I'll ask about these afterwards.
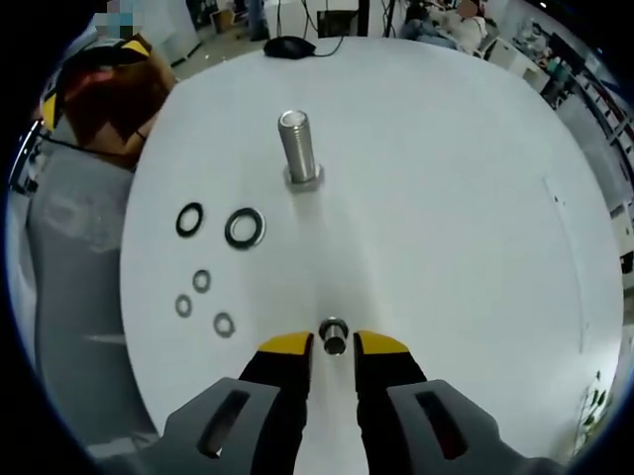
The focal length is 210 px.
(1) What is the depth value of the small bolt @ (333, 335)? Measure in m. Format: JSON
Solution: {"result_m": 0.118}
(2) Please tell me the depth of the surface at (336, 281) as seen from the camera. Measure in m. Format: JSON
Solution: {"result_m": 0.146}
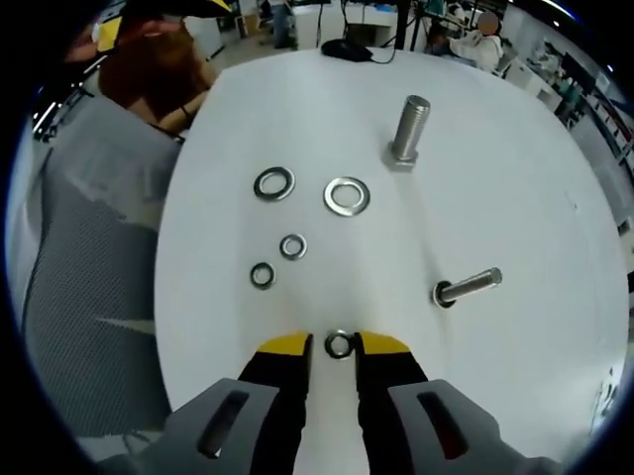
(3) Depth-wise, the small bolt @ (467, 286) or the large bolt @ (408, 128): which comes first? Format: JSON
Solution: {"result": "small bolt"}
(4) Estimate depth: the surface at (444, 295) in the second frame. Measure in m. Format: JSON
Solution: {"result_m": 0.118}
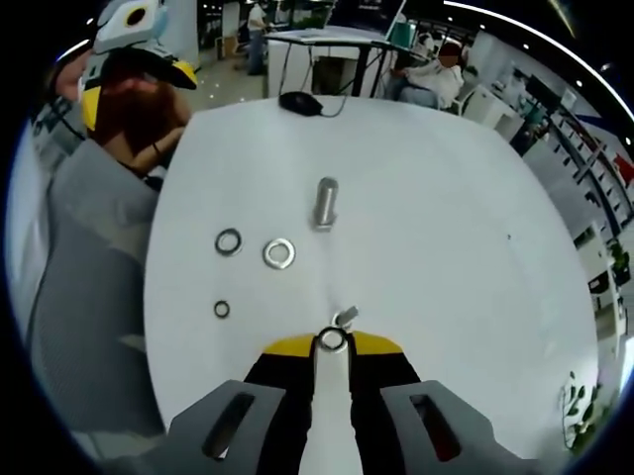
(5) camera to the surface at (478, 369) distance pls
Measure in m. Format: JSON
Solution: {"result_m": 0.174}
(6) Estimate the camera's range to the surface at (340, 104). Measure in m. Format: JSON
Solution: {"result_m": 0.438}
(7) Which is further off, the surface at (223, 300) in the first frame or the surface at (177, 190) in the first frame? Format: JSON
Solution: {"result": "surface at (177, 190) in the first frame"}
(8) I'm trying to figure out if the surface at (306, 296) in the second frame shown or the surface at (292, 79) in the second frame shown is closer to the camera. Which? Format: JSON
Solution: {"result": "surface at (306, 296) in the second frame shown"}
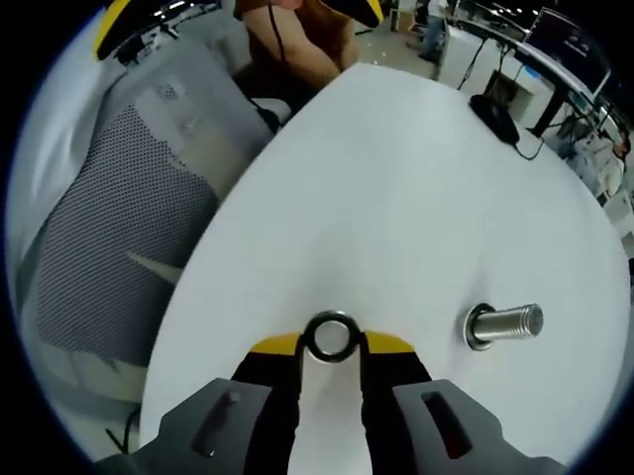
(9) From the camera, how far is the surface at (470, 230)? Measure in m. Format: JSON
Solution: {"result_m": 0.153}
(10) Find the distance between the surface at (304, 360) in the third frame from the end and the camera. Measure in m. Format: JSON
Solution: {"result_m": 0.078}
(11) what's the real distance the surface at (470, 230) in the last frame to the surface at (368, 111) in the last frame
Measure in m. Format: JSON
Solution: {"result_m": 0.182}
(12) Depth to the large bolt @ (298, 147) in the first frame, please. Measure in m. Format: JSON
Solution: {"result_m": 0.126}
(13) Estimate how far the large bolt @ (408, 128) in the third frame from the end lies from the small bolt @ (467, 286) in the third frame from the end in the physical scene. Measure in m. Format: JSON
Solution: {"result_m": 0.116}
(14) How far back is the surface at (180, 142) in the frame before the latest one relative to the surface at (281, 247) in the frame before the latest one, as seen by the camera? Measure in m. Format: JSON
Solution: {"result_m": 0.089}
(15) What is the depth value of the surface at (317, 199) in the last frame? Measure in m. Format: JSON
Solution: {"result_m": 0.174}
